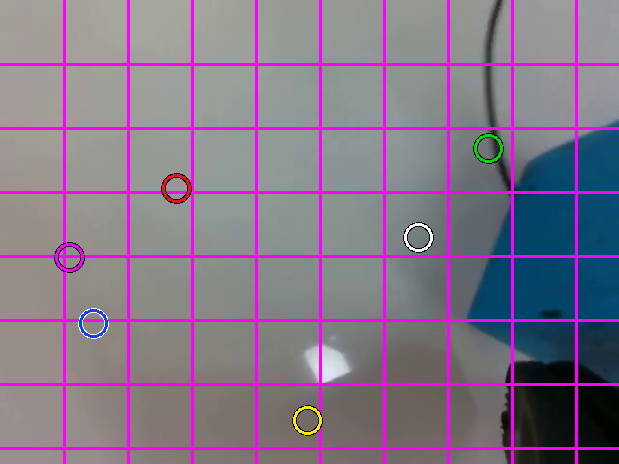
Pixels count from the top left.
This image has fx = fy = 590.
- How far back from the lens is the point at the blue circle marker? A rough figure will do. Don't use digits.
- thirteen centimetres
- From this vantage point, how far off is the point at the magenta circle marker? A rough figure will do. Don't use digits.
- thirteen centimetres
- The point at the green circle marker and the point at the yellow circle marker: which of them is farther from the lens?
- the point at the green circle marker
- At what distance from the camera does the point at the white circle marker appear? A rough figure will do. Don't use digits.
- fifteen centimetres
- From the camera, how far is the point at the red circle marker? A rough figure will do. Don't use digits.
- fourteen centimetres
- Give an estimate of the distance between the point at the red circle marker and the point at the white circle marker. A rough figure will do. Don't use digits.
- six centimetres
